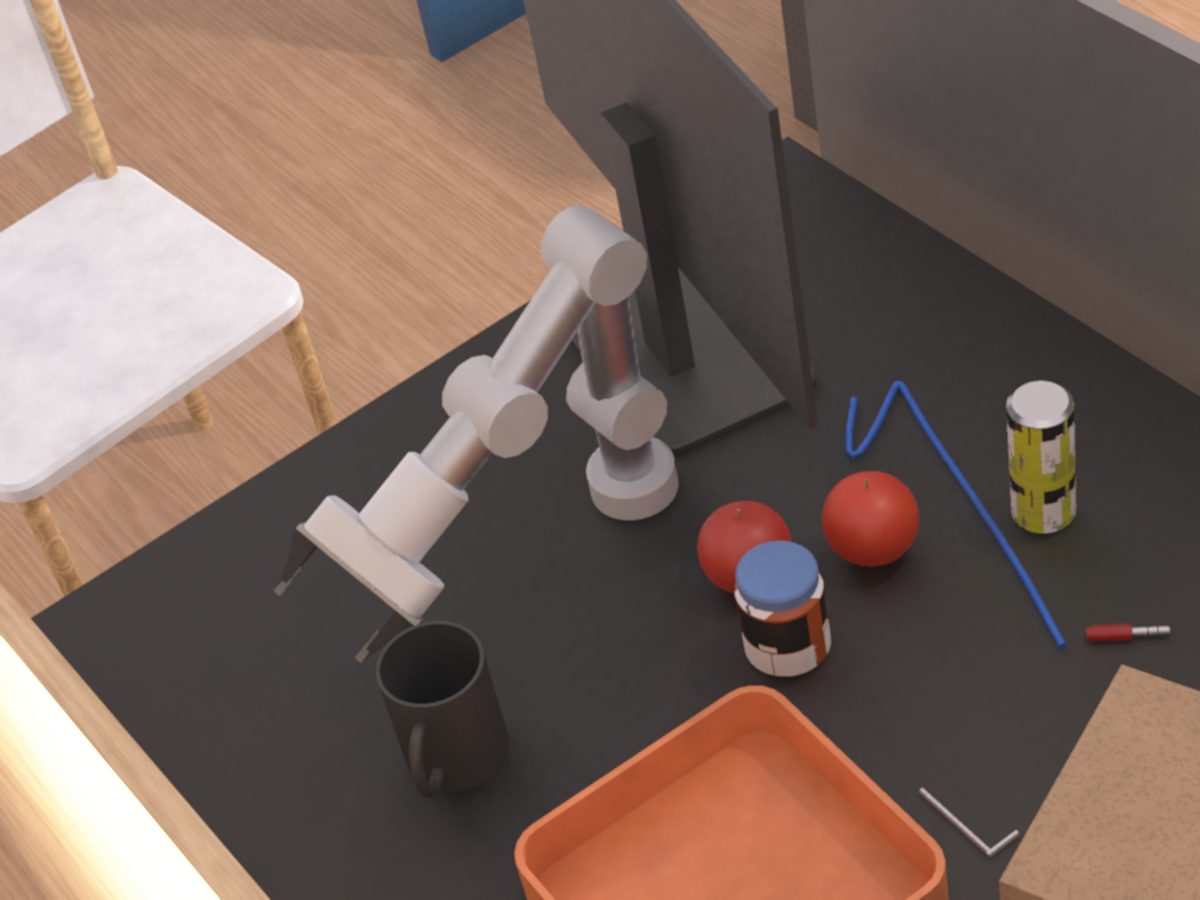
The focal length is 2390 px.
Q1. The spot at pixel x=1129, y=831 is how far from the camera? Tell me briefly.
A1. Maybe 174 cm.

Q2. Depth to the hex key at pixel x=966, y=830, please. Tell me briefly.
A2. About 179 cm from the camera.

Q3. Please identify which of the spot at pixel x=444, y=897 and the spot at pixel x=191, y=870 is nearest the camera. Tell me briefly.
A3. The spot at pixel x=191, y=870 is nearer the lens.

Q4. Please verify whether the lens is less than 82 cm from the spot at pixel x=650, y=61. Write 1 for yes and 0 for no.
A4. 0

